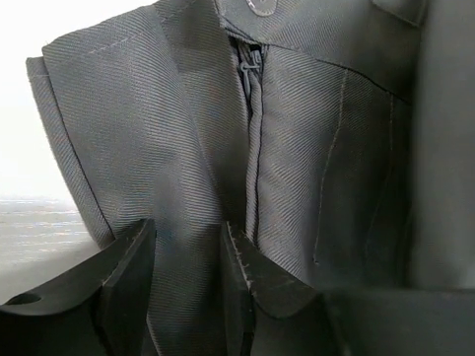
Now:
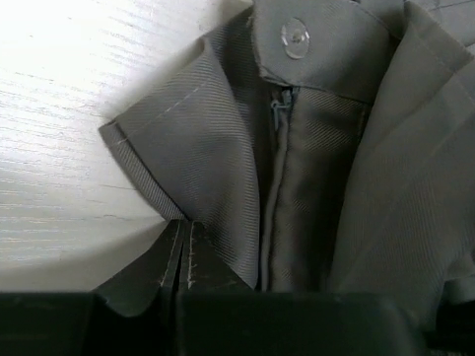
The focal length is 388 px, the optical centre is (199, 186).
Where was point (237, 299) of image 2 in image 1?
on the gripper
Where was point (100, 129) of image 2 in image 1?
moved
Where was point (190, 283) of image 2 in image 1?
on the gripper
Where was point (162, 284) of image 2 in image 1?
on the gripper
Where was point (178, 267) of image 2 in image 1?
on the gripper
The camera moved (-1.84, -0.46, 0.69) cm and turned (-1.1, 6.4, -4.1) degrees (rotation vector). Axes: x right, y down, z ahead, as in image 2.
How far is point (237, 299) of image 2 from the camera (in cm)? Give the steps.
In image 1: it moves with the camera, so can't triangulate
Depth by eye: about 3.5 cm
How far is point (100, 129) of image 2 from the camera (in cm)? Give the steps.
In image 1: it moved, so can't triangulate
Depth by eye: about 12.9 cm
